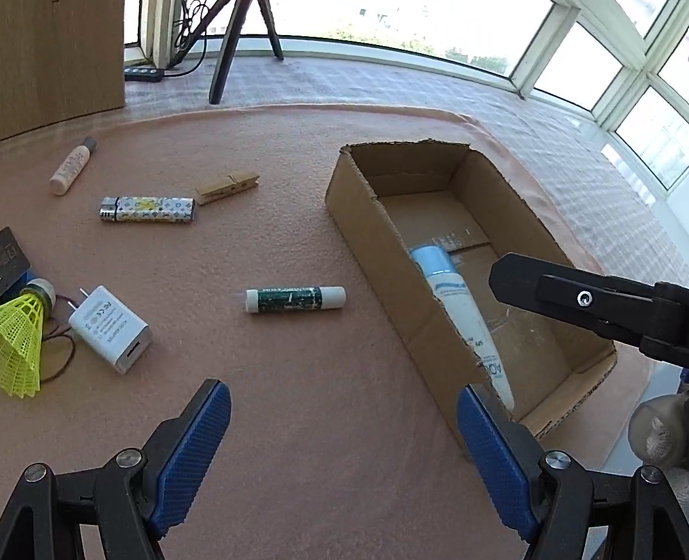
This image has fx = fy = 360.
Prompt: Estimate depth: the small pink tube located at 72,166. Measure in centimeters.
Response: 26.8 cm

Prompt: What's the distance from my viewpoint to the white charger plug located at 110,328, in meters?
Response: 0.199 m

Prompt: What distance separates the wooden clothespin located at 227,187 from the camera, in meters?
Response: 0.312 m

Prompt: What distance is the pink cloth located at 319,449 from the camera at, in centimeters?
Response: 22.6 cm

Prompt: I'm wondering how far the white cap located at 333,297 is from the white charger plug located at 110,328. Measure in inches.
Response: 6.5 in

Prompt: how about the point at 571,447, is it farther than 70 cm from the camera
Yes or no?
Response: No

